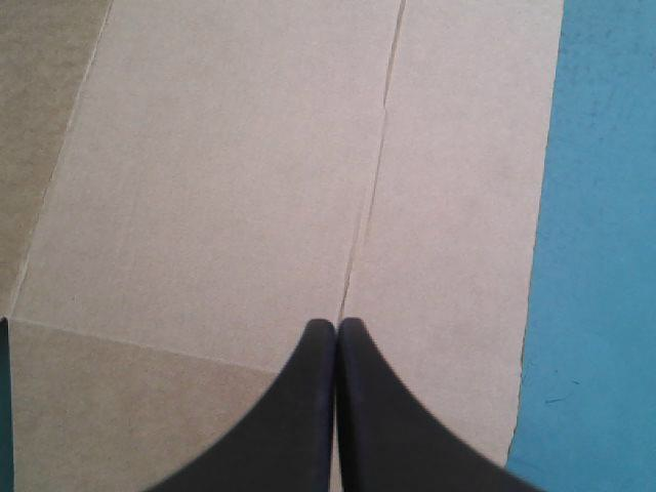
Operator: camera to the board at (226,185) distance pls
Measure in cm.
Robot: ~30.6 cm
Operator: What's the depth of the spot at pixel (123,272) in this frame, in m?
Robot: ~0.294 m
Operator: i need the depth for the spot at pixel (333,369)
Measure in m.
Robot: ~0.098 m
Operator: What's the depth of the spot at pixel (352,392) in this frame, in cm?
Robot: ~8.7 cm
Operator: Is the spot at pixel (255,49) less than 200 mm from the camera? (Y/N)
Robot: N
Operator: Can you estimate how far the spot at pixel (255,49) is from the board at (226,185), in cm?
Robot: ~9.3 cm
